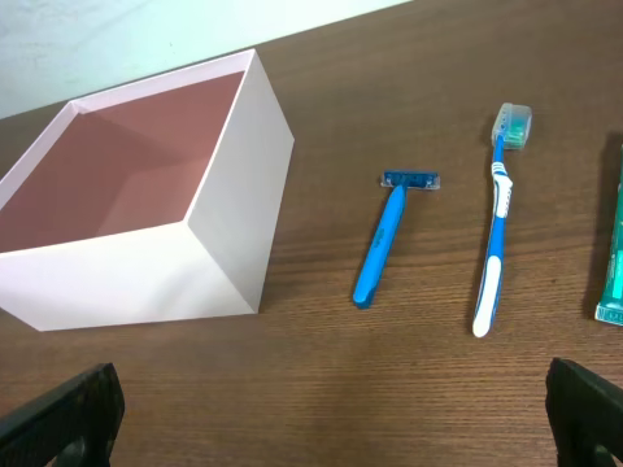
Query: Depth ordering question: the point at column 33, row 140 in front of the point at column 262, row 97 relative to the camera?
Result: No
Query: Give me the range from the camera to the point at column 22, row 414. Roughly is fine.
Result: 3 inches
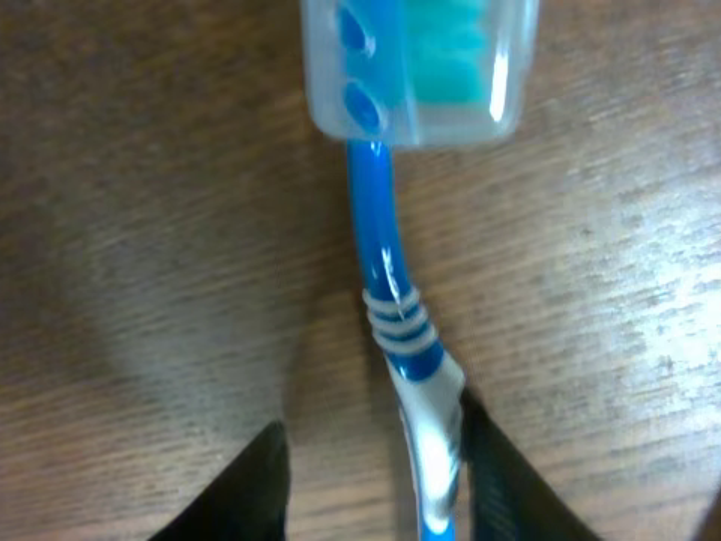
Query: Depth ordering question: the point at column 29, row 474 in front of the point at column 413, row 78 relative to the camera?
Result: No
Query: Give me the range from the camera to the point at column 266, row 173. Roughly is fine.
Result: 3 inches
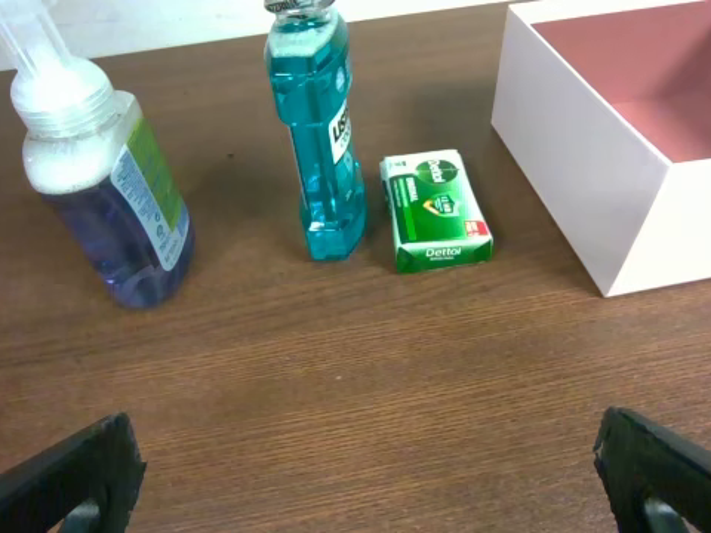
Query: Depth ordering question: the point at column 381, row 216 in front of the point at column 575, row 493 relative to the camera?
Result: No
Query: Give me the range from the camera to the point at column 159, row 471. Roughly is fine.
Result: 9 inches
